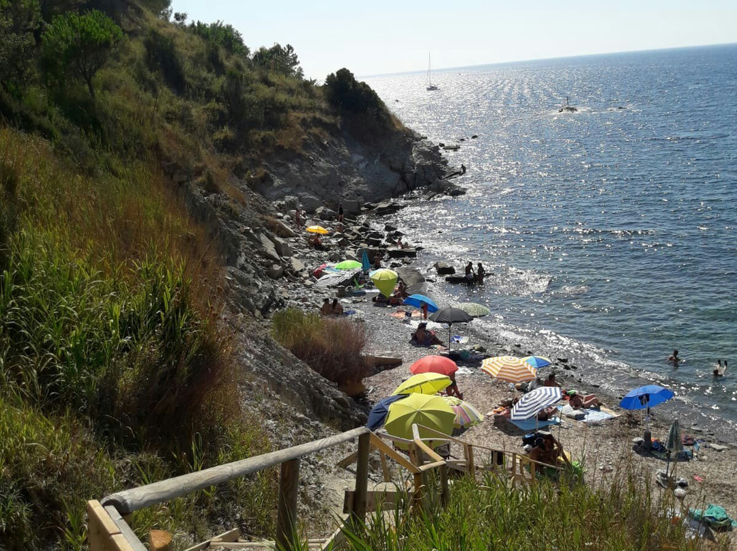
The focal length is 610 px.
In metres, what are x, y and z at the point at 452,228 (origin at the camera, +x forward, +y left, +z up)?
(41.62, -5.71, 3.19)

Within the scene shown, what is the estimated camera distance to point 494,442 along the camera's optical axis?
16109mm

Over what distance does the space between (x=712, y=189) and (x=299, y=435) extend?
4908 cm

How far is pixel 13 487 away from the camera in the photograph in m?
3.87

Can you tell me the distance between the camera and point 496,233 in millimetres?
40125

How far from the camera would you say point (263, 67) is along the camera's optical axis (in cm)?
5438

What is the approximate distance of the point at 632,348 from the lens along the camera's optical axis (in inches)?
914

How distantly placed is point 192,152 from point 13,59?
7.48m

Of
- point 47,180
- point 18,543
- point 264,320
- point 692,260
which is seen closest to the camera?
point 18,543

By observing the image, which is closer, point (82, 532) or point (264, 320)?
point (82, 532)

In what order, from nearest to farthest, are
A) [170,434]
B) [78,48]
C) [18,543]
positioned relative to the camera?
[18,543] < [170,434] < [78,48]

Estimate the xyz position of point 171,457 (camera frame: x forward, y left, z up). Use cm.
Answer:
(533, 172, -160)

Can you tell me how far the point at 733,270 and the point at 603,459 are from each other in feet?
67.0

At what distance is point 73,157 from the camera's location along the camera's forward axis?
13.6 metres

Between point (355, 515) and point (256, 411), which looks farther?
point (256, 411)

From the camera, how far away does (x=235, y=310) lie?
14.2 meters

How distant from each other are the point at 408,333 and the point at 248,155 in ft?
69.2

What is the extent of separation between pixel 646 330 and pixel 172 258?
22601 mm

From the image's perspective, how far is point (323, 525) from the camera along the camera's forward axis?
588cm

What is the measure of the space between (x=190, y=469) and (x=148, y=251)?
2.57 metres

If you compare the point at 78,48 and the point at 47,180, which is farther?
the point at 78,48

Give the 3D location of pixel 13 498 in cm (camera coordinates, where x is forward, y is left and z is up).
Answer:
(382, 222, -140)

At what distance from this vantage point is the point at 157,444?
5.32 meters
